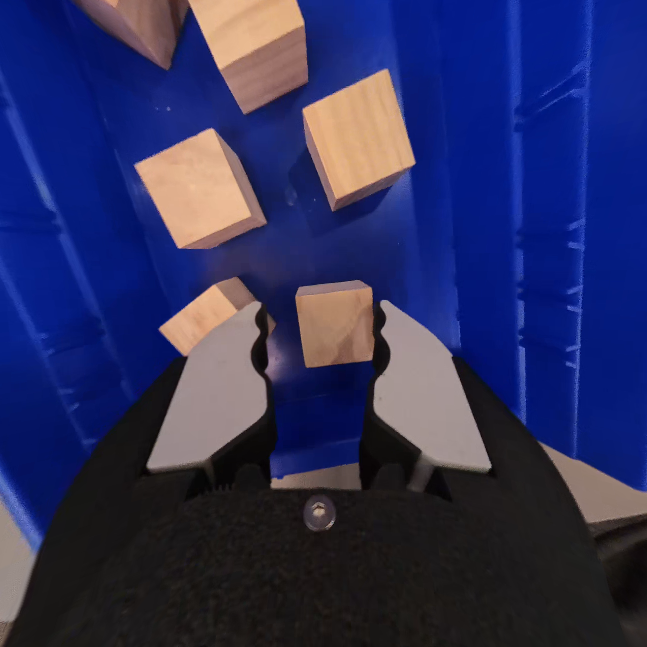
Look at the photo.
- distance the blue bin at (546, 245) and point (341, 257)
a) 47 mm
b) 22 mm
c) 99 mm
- c
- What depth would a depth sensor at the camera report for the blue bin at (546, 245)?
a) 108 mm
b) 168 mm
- a
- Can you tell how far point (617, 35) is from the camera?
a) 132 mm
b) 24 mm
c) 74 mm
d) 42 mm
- c
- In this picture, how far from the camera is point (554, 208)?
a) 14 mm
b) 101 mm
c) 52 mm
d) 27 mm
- b
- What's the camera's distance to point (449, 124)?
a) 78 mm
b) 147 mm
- b
